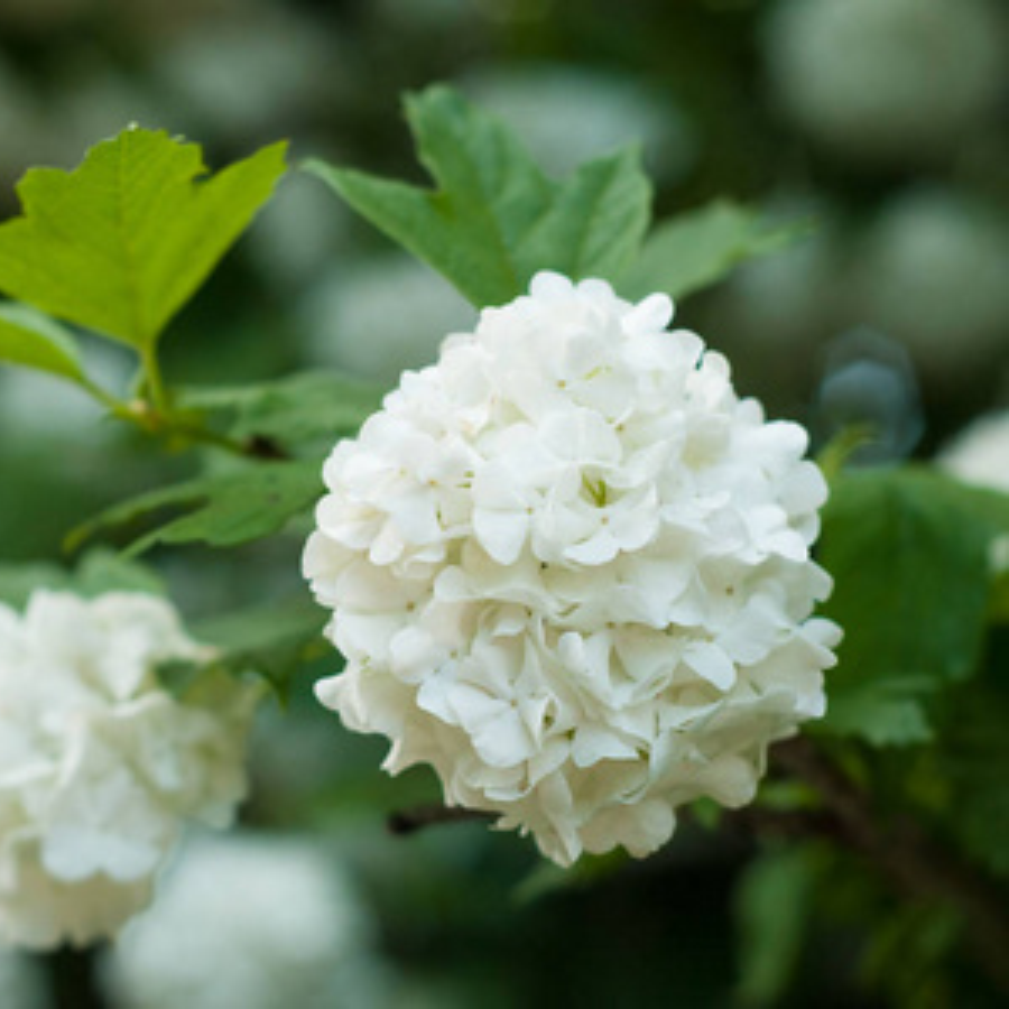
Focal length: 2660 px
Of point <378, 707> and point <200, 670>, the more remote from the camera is point <200, 670>.
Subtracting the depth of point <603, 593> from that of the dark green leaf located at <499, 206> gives 6.5 centimetres.
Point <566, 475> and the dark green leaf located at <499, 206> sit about 7.4 centimetres from each other.
